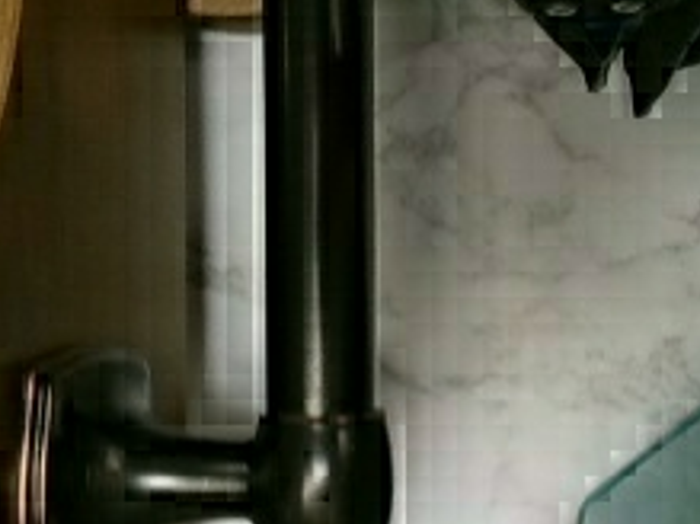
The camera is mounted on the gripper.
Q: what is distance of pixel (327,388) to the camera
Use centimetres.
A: Somewhere near 18.7 centimetres.
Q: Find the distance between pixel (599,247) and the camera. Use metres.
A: Depth: 0.259 metres.
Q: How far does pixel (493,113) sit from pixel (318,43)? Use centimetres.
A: 8.9 centimetres
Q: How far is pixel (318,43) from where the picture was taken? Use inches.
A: About 7.4 inches from the camera.
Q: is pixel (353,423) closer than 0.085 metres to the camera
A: No
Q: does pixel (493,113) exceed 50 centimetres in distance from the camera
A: No
